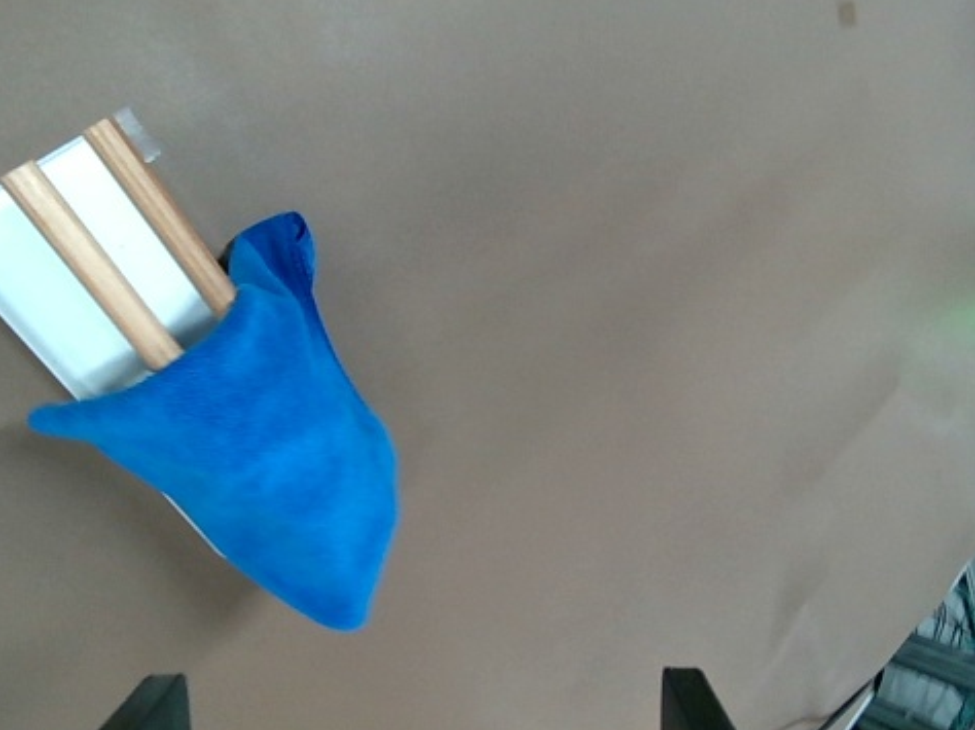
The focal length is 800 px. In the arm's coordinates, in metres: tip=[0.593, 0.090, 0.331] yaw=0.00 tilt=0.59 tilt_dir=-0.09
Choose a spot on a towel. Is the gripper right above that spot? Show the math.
Towel: at (251, 430)
Going straight down, the gripper lands at: (172, 472)
Offset right in the picture ≈ 0.029 m
Offset up in the picture ≈ 0.018 m
Picture right, in the arm's axes = (cos(yaw), sin(yaw)) = (cos(0.00), sin(0.00)) = (1.000, 0.000)
Picture up, in the arm's axes = (-sin(yaw), cos(yaw)) = (0.000, 1.000)
Move = offset right × picture right + offset up × picture up = 0.029 × (1.000, 0.000) + 0.018 × (0.000, 1.000) = (0.029, 0.018) m
Goal = tip + move = (0.593, 0.090) + (0.029, 0.018) = (0.622, 0.108) m
Length of the move = √(0.029² + 0.018²) = 0.034 m
Lined up (within 0.02 m)? 0.034 ≥ 0.02, so no
